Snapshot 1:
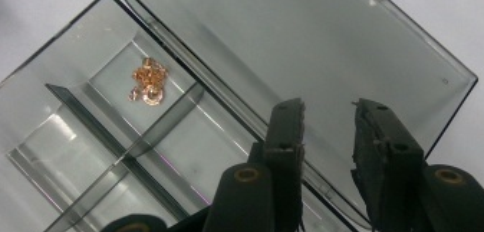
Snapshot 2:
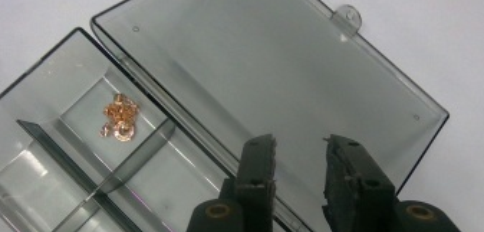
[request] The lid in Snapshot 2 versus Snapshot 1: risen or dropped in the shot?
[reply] Dropped.
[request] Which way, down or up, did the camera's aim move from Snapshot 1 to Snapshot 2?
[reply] Up.
